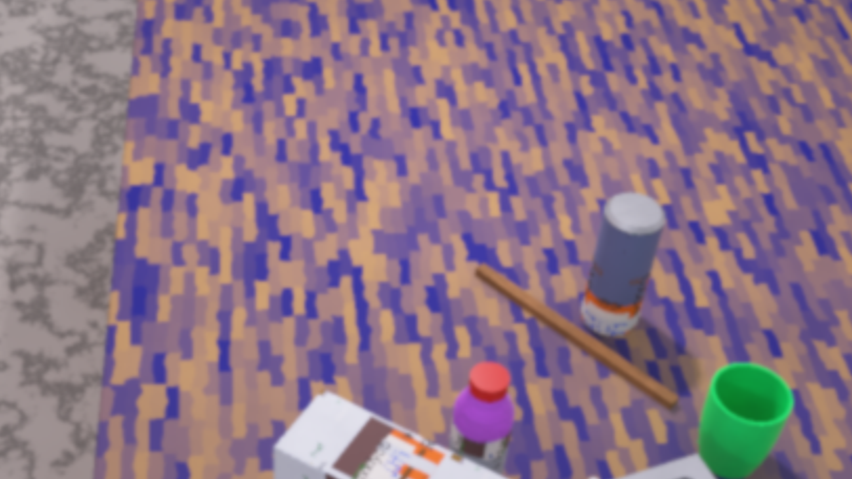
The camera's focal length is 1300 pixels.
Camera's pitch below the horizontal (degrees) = 42
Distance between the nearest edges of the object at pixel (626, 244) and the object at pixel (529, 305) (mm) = 12
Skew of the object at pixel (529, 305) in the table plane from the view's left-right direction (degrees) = 43
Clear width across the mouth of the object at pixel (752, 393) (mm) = 61
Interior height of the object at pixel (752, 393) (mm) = 75
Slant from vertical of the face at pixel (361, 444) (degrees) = 90
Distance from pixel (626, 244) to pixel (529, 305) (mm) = 129
